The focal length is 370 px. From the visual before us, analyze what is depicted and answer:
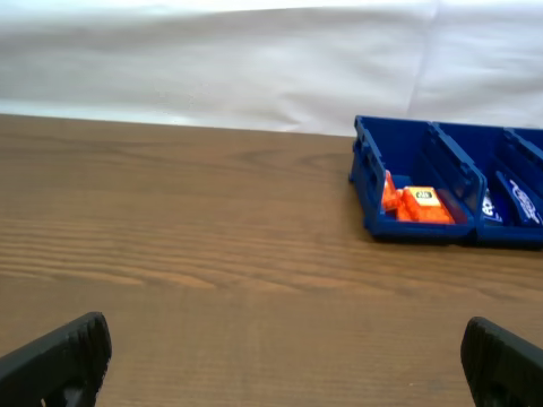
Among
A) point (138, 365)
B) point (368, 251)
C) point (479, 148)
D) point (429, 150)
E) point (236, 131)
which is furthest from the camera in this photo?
point (236, 131)

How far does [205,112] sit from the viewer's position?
0.586 m

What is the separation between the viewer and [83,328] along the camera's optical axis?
9.0cm

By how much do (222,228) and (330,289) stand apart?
133 mm

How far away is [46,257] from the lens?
342 millimetres

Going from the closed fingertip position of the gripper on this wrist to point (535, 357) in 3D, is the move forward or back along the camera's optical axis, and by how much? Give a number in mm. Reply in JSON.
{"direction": "back", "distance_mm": 27}

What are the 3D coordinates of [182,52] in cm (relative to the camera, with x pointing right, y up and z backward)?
(-12.9, 22.0, -53.5)

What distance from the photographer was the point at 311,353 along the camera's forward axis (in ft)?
0.898

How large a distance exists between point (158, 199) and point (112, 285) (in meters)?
0.134

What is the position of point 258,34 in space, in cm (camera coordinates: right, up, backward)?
(-1.8, 23.9, -51.8)

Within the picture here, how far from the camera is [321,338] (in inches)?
11.20

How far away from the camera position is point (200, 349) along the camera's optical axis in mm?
272

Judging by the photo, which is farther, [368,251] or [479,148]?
[479,148]

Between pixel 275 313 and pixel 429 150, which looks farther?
pixel 429 150

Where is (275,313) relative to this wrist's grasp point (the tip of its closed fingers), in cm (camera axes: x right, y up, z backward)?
(0.1, -5.5, -20.6)

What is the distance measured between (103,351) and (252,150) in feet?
1.525

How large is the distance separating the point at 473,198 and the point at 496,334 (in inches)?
12.48

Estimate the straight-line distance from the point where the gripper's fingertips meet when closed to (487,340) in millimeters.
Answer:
49

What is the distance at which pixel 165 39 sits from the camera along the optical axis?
52.4cm

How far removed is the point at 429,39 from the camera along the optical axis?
1.677 feet

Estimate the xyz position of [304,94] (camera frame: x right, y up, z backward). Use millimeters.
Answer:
(52, 168, -564)

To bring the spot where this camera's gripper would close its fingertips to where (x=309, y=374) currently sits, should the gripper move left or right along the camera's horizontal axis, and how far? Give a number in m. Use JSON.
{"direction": "right", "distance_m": 0.025}

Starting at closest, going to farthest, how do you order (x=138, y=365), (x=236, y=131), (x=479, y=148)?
(x=138, y=365) → (x=479, y=148) → (x=236, y=131)

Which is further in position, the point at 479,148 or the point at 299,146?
the point at 299,146

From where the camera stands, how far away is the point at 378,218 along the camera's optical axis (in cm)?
36.6

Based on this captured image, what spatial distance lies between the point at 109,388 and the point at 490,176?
1.610ft
